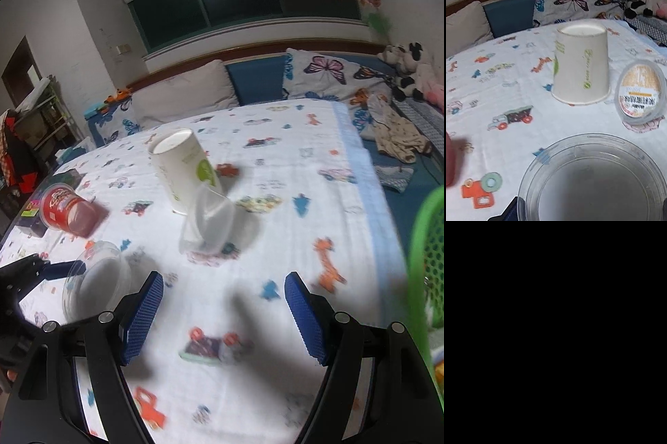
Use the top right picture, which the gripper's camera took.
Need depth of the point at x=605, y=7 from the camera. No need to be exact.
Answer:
1041 mm
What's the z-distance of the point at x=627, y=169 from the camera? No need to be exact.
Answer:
110 mm
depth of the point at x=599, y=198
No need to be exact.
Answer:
104 mm
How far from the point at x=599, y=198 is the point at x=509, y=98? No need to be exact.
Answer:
177 mm
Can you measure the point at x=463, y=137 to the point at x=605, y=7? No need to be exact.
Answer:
1171 mm
